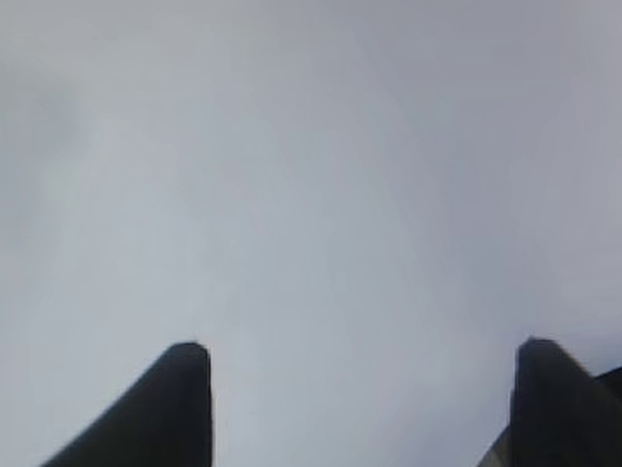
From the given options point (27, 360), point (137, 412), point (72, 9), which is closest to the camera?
point (137, 412)

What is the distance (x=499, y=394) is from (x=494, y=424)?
0.013 m

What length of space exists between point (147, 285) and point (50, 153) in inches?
2.47

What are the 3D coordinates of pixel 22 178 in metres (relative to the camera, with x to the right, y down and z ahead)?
(-0.110, -0.021, 0.319)

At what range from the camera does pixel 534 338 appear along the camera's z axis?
33.4 cm

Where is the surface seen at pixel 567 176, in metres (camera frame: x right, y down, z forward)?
(0.101, -0.022, 0.320)

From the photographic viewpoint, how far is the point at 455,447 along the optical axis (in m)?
0.343

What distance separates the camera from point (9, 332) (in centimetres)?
33.1

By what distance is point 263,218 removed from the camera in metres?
0.323

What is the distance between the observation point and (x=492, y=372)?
0.336m

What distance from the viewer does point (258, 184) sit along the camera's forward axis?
1.051 feet

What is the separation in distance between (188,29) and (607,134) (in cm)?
16.8

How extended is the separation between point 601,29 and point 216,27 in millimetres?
147

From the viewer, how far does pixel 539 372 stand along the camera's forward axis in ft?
0.346

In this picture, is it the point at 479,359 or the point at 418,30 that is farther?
the point at 479,359

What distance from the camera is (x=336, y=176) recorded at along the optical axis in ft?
1.049

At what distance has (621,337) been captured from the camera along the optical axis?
0.334 meters

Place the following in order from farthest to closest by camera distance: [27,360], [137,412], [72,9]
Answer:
[27,360] > [72,9] > [137,412]

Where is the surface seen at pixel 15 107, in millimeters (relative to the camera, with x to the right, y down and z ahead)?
(-111, -47, 314)

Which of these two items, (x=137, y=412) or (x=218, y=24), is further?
(x=218, y=24)

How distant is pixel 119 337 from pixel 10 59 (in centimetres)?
11.4

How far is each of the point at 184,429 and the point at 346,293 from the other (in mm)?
226
